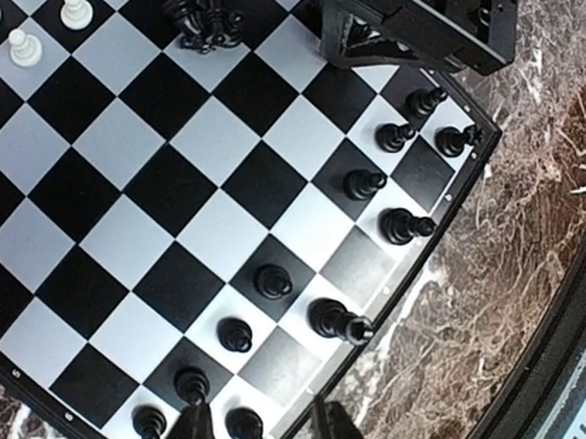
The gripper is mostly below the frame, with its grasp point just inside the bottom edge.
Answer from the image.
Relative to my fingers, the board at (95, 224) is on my left.
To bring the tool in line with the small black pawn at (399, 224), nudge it right.
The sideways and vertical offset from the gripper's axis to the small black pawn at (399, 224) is 0.071 m to the right and 0.034 m down.
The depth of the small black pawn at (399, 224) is 0.234 m.
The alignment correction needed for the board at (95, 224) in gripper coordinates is 0.073 m to the left and 0.023 m down.
